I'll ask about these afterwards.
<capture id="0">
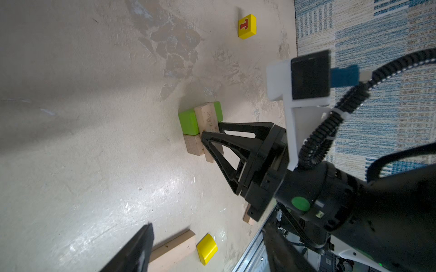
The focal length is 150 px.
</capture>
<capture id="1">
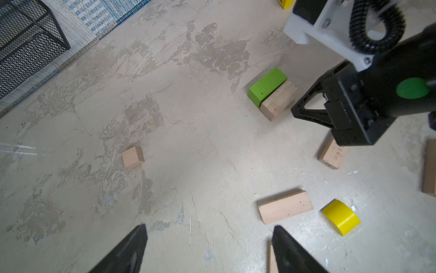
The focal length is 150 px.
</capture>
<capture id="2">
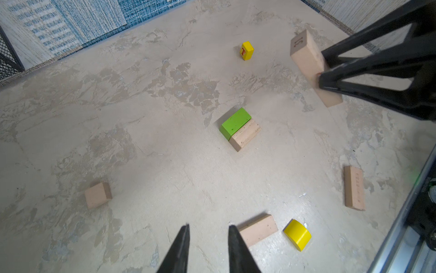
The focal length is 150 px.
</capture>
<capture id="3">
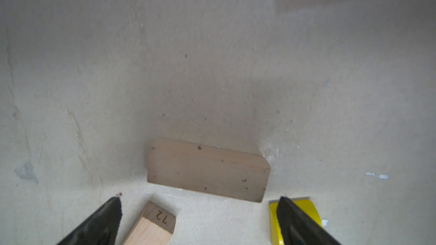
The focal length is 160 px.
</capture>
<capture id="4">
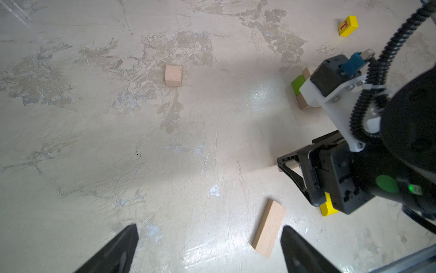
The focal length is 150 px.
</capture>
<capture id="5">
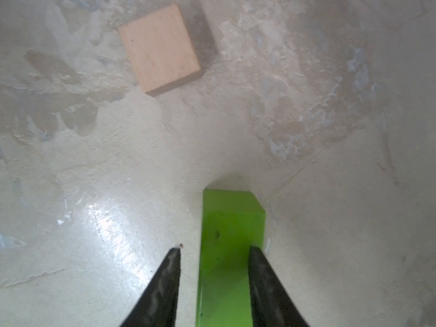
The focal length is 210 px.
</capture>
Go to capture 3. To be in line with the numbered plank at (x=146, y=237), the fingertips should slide 3.7 centimeters left.
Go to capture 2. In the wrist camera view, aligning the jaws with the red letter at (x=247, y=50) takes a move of 10.0 centimeters right and 8.5 centimeters up.
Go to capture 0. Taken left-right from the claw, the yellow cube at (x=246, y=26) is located 7.6 centimeters right.
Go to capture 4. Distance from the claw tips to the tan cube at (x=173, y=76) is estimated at 24.3 centimeters.
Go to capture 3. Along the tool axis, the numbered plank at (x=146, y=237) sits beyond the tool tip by 0.6 centimeters.
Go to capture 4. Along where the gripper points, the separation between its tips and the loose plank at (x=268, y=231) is 8.5 centimeters.
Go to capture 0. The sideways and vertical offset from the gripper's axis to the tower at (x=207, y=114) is 0.1 centimeters left and 1.6 centimeters up.
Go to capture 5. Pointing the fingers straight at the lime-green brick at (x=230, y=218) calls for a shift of 0.8 centimeters right and 1.7 centimeters up.
